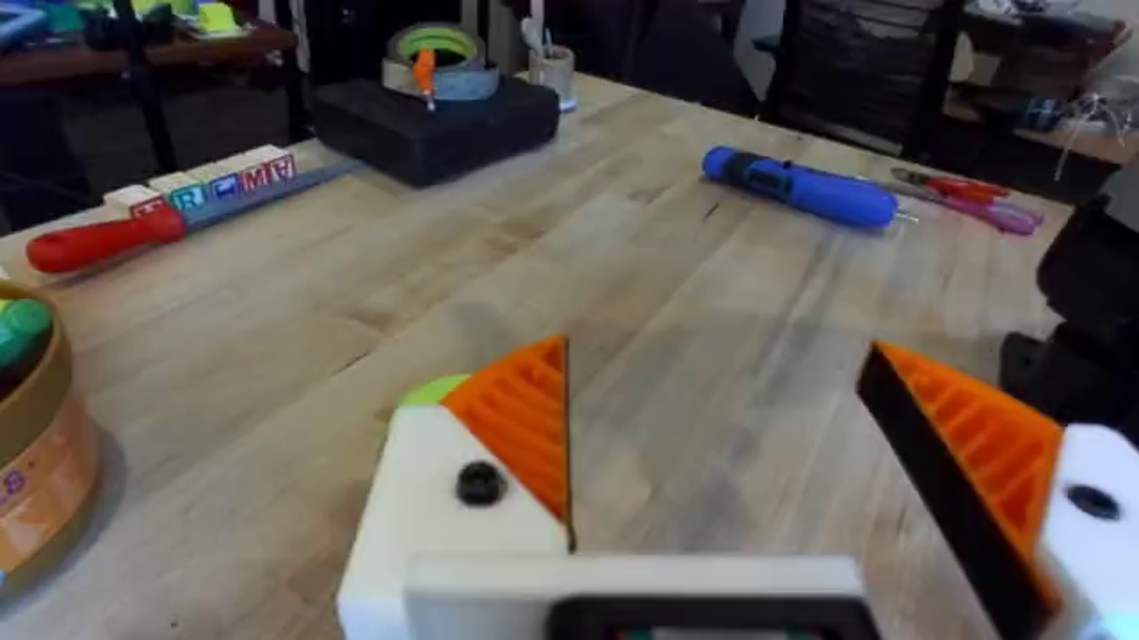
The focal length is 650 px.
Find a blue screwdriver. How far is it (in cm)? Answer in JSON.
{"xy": [848, 201], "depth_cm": 66.0}
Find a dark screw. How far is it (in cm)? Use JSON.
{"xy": [481, 488], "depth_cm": 11.2}
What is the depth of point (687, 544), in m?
0.338
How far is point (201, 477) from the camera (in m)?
0.341
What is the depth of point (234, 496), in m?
0.333
